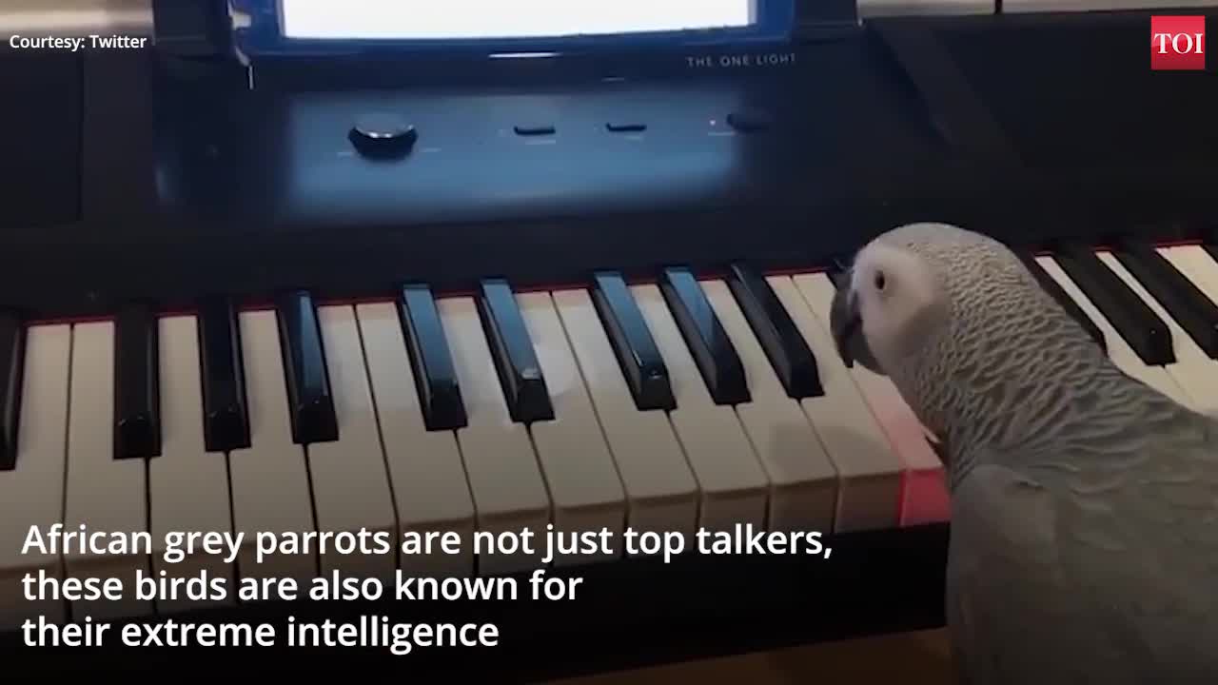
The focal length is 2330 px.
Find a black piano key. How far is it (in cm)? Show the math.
Pixel: (305, 371)
Endpoints: (292, 293), (317, 441)
Size in pixels = sqrt((317 - 292)^2 + (441 - 293)^2) = 150 px
Actual size: about 5.0 cm
Depth = focal length * actual size / size in pixels = 2330 * 5.0 / 150 = 77.7 cm
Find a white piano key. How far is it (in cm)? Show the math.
Pixel: (186, 469)
Endpoints: (177, 316), (194, 606)
Size in pixels = sqrt((194 - 177)^2 + (606 - 316)^2) = 290 px
Actual size: about 9.1 cm
Depth = focal length * actual size / size in pixels = 2330 * 9.1 / 290 = 73.1 cm
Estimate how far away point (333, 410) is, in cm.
75.6
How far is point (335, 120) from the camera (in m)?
0.86
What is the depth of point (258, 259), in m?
0.80
